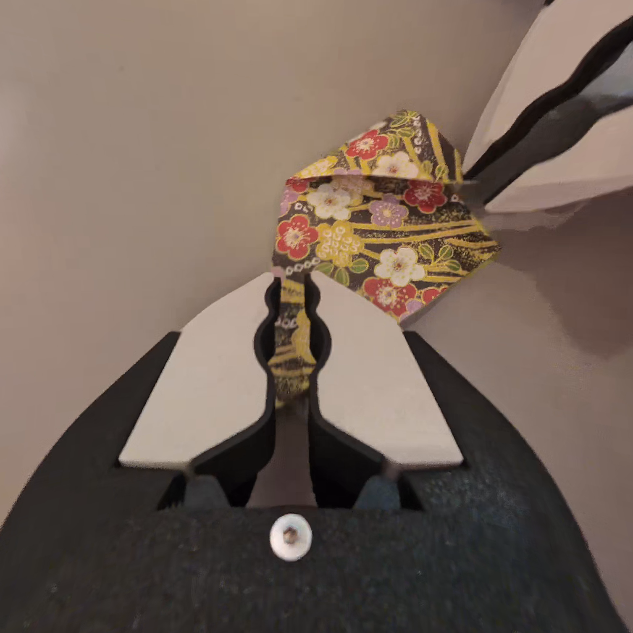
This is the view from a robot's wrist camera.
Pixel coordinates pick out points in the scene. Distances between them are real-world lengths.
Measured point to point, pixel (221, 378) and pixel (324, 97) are 16 cm apart.
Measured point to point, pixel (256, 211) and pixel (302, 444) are 12 cm apart.
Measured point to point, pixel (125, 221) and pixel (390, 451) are 17 cm apart.
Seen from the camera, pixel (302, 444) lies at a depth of 16 cm.
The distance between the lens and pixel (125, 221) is 17 cm.
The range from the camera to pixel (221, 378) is 8 cm.
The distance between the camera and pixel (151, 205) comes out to 17 cm.
